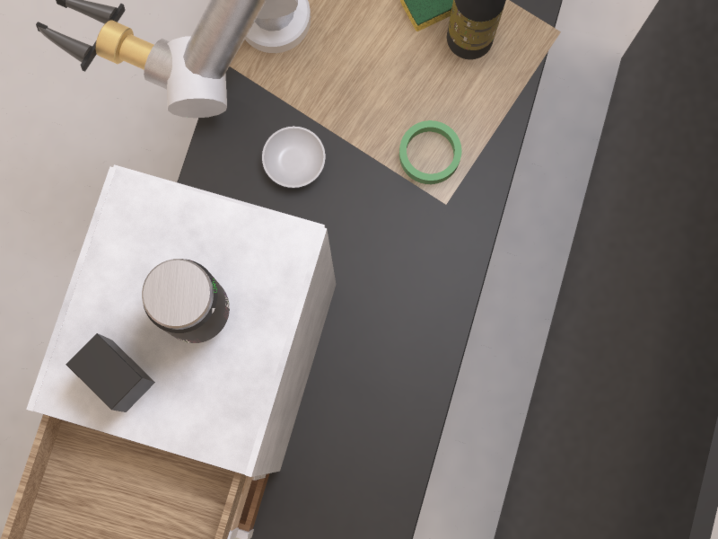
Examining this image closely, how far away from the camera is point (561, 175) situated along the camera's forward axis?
2.45 m

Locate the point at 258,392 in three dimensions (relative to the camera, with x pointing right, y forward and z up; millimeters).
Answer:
(-115, 1189, -140)

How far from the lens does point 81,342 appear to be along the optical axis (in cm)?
120.0

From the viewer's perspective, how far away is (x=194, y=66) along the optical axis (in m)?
1.54

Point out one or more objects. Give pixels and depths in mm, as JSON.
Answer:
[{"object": "jar", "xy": [185, 300], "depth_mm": 1080}]

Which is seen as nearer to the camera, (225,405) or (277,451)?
(225,405)

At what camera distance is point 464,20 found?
155.1cm

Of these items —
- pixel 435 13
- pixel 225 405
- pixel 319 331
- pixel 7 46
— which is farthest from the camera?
pixel 7 46

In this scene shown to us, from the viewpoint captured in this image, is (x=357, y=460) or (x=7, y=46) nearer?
(x=357, y=460)

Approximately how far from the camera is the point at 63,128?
2.48m

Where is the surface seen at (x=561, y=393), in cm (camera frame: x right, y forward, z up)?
(38.5, 198.5, -23.5)

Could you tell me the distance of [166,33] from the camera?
2520 mm

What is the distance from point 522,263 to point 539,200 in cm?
15.6

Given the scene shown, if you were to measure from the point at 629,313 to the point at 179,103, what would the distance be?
74.9 cm

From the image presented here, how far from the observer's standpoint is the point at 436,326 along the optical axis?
5.287 ft

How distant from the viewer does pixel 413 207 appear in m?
1.65

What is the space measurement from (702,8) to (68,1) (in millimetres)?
1015

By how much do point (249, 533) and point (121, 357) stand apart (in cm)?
46.5
